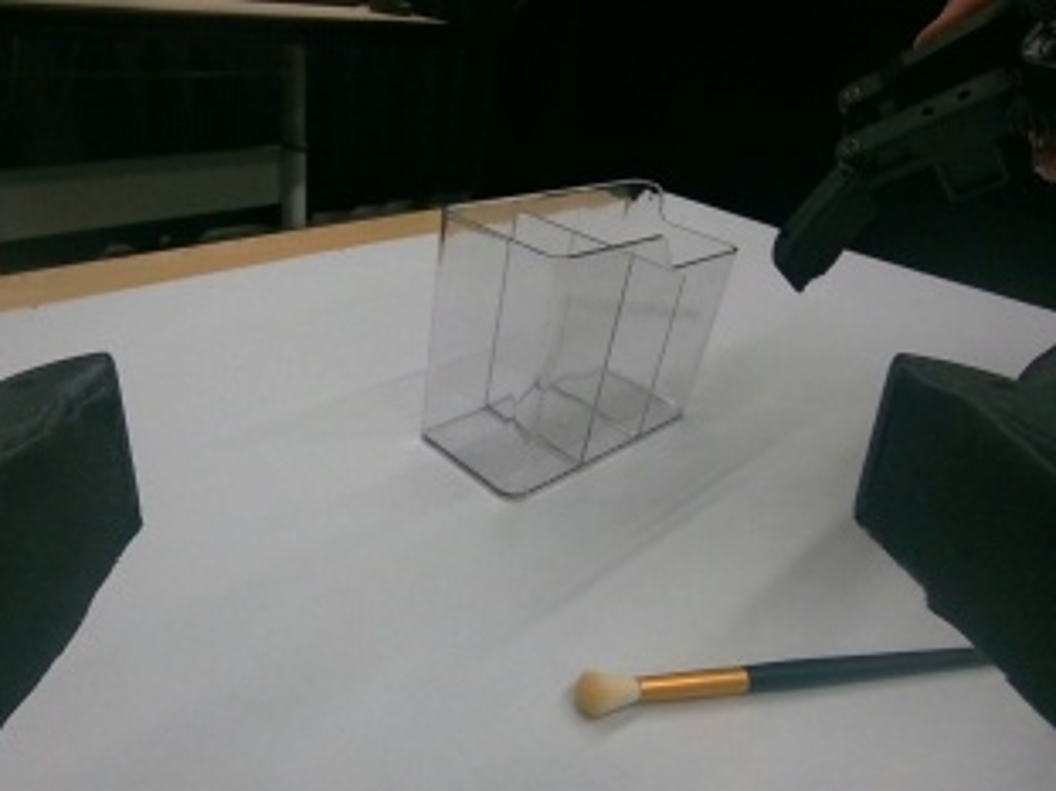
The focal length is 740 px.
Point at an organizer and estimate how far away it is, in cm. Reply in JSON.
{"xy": [578, 280], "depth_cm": 25.1}
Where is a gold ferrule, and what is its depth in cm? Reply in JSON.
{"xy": [721, 680], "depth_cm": 21.8}
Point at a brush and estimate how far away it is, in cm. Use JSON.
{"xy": [606, 690], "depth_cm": 20.9}
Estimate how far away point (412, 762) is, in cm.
19.3
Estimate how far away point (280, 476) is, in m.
0.293
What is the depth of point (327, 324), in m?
0.416
